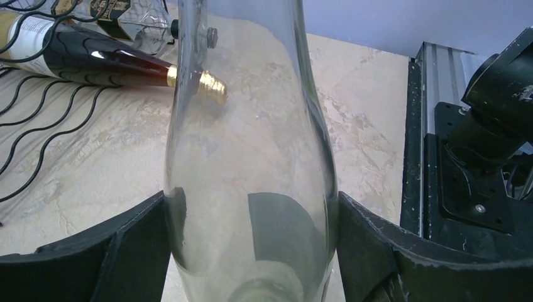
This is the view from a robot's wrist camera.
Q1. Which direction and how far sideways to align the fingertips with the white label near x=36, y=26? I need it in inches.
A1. It's 11.6 in to the left.

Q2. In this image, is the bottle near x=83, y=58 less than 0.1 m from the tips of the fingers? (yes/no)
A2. No.

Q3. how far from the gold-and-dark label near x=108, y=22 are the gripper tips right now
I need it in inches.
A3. About 15.8 in from the gold-and-dark label near x=108, y=22.

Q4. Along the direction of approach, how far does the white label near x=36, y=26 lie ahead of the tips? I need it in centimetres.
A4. Approx. 26.9 cm.

